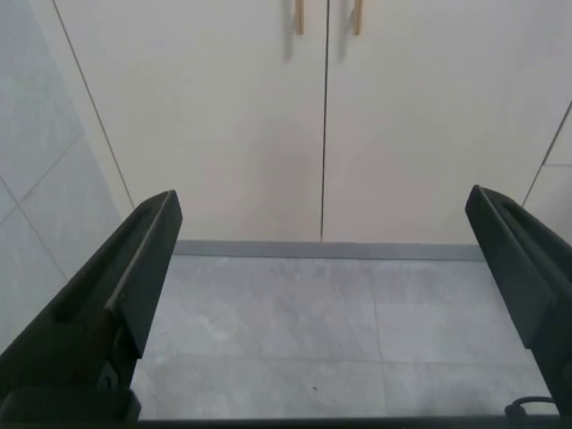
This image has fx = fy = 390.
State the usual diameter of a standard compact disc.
About 12 centimetres.
What depth does the camera see the spot at (176, 114) at? Tell me briefly.
Looks like 685 millimetres.
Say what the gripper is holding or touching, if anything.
Nothing.
The spot at (238, 386) is further than the spot at (13, 210) by how much? Tell me briefly.
It's 238 millimetres deeper.
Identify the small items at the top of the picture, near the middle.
They are a pair of light brown or gold-coloured handles.
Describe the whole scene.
Two dark gripper fingers reach in from the left and right sides, with an empty gap between them. Beyond them are pale closed cabinet doors with slim handles, above a grey base strip. The floor is covered in light grey tiles, and part of a dark cable-like loop shows at the lower right.
